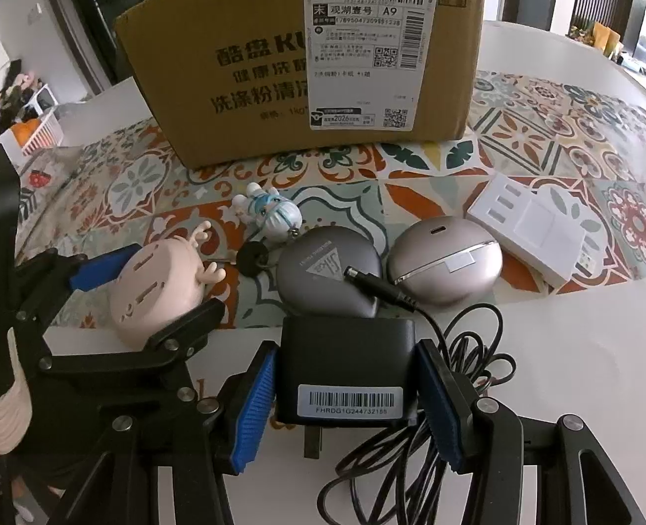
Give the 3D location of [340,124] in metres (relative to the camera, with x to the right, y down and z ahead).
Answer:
(0.012, -0.099, 0.204)

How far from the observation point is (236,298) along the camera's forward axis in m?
0.179

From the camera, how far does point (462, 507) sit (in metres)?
0.102

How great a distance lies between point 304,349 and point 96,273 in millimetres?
147

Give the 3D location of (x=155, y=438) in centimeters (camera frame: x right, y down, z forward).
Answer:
(-4.7, 4.7, 6.4)

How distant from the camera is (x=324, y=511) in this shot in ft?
0.361

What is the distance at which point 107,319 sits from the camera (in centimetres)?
18.8

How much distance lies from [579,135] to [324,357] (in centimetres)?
32.9

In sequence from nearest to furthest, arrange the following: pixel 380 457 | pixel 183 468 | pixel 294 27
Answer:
1. pixel 183 468
2. pixel 380 457
3. pixel 294 27

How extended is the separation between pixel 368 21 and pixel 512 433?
199 mm

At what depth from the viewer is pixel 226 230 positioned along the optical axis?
8.11 inches

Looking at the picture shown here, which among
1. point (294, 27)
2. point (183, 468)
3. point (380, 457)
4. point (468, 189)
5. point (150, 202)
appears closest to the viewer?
point (183, 468)

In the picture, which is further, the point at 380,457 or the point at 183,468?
the point at 380,457

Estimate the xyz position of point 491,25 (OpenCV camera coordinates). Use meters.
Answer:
(0.319, -0.476, 0.396)

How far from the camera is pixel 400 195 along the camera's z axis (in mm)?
198

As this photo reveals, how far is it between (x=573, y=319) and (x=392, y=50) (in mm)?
198

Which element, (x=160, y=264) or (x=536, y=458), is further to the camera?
(x=160, y=264)

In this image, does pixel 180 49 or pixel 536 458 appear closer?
pixel 536 458

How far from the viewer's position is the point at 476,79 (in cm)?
27.4

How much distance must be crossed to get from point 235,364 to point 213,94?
174 mm

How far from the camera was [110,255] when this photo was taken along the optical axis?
0.161 m

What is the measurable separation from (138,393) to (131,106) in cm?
49.9

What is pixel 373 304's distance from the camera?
0.140 meters
